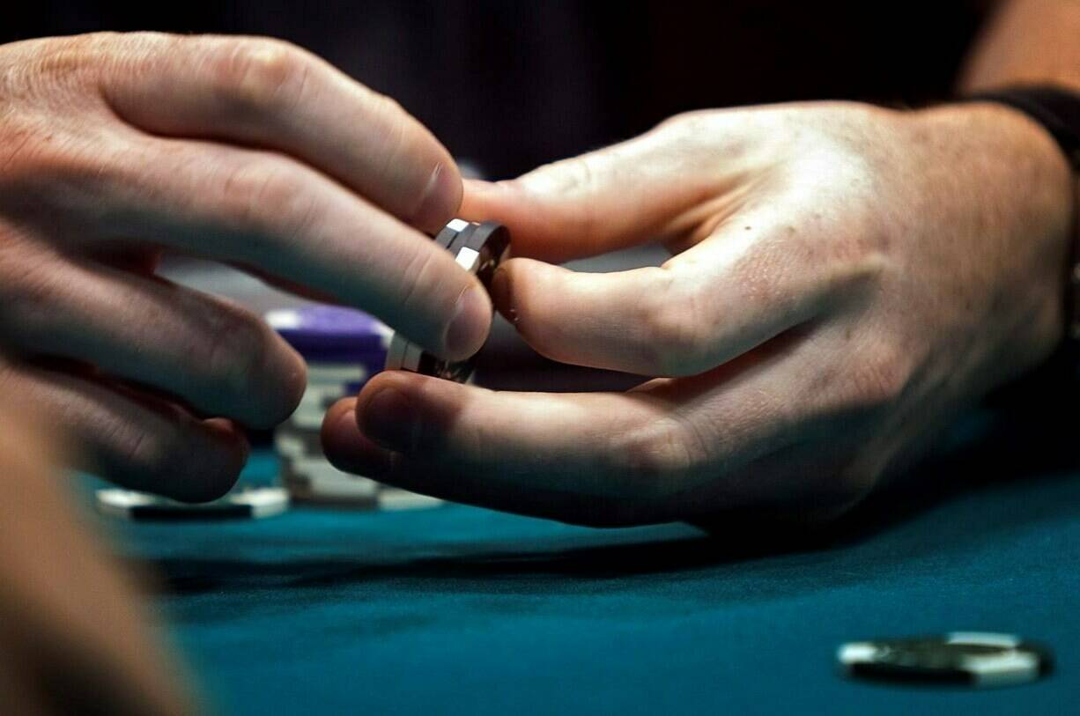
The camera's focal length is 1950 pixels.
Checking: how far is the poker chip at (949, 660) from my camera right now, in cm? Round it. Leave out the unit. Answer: 35
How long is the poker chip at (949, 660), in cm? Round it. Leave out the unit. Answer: 4
